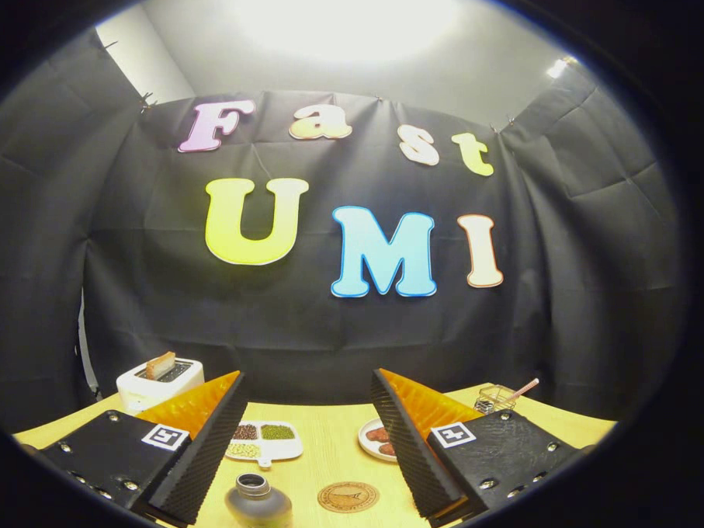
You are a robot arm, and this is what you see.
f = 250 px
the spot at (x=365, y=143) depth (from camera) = 82 centimetres
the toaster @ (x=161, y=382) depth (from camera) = 29 centimetres
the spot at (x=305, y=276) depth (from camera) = 68 centimetres
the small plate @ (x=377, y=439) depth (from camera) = 39 centimetres
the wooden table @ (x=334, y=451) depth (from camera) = 35 centimetres
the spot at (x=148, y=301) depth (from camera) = 57 centimetres
